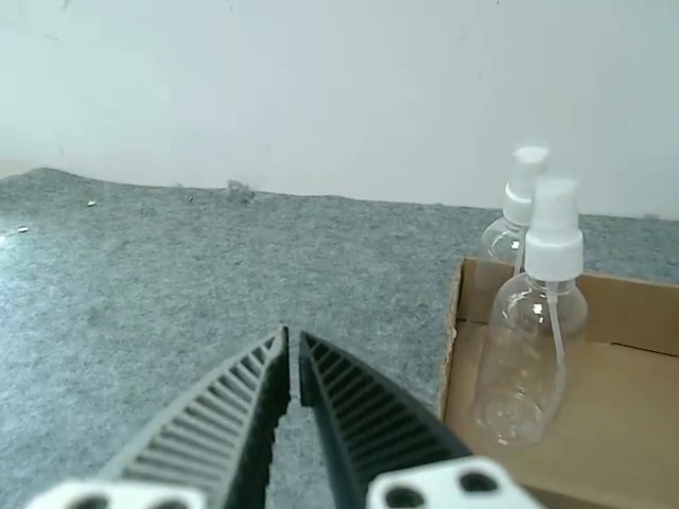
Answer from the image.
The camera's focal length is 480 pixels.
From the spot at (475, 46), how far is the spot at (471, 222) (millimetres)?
176
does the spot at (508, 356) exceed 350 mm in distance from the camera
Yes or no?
No.
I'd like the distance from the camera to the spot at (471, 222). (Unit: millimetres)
524
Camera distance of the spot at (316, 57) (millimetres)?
489
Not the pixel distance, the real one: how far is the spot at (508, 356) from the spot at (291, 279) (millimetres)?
239
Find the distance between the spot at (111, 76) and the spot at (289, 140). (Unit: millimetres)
221
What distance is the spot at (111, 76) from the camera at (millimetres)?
563
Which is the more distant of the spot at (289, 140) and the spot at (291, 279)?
spot at (289, 140)
